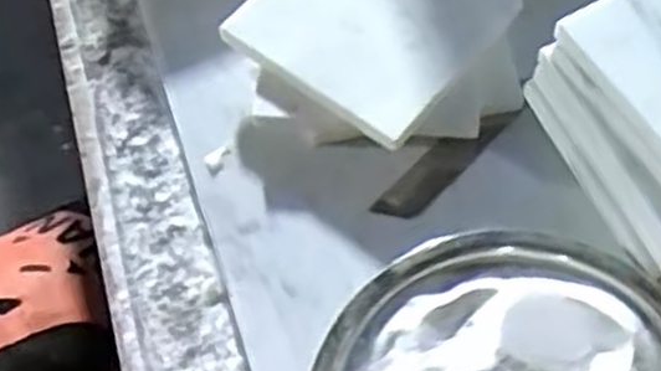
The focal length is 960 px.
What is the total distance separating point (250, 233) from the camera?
0.42 metres

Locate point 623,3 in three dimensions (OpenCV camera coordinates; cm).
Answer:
(11.6, -7.2, 36.9)

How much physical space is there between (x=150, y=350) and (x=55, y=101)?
974mm

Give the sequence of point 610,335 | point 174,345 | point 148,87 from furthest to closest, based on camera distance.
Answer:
point 148,87 > point 174,345 > point 610,335

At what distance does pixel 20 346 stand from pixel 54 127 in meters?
0.86

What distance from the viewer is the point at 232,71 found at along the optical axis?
1.540 feet

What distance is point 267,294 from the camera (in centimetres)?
41.0

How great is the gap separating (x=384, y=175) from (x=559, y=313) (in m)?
0.11

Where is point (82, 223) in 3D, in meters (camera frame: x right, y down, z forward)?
(-0.144, 0.022, 0.574)

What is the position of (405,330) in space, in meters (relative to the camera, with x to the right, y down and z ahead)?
(0.029, 0.055, 0.365)

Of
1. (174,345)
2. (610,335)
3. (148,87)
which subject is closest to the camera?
(610,335)

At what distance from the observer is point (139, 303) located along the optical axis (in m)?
0.43

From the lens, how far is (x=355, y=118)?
415mm

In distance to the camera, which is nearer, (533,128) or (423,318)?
(423,318)

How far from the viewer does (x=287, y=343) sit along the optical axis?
403 millimetres

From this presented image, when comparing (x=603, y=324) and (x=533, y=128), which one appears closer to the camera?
(x=603, y=324)

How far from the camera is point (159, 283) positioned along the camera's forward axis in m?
0.43

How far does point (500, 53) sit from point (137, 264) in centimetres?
18.8

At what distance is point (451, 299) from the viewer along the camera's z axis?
37.1 centimetres

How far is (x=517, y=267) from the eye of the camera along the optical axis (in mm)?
375

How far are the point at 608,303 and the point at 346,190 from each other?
4.96 inches

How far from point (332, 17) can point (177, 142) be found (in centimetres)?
9.5
